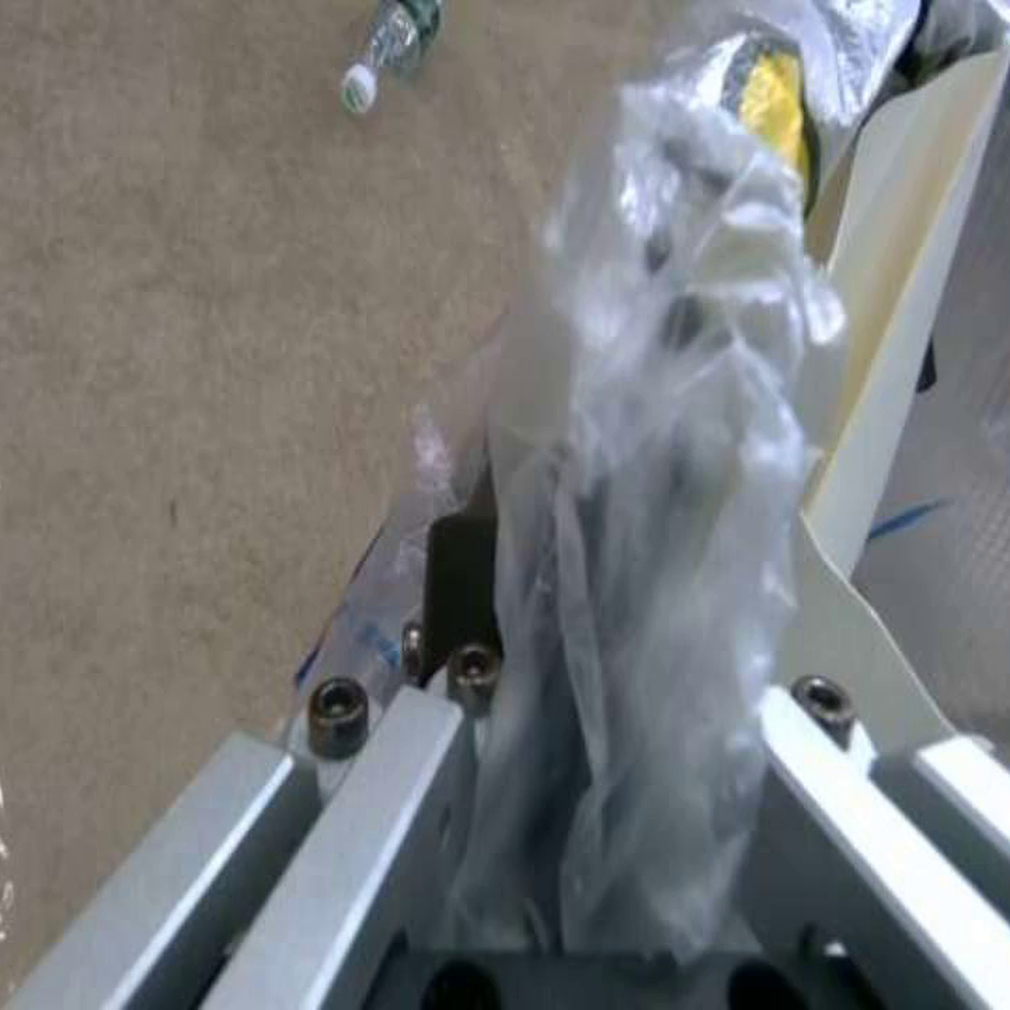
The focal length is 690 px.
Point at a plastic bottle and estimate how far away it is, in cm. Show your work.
Pixel: (404, 51)
Endpoints: (368, 42), (417, 66)
Span in the image = √((417 − 368)² + (66 − 42)²) = 55 px
Physical span ≈ 5.5 cm
Depth = focal length × physical span ÷ span in the image = 690 × 5.5 ÷ 55 = 69.0 cm
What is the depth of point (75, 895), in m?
0.390
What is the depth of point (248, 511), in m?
0.512
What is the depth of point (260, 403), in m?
0.548
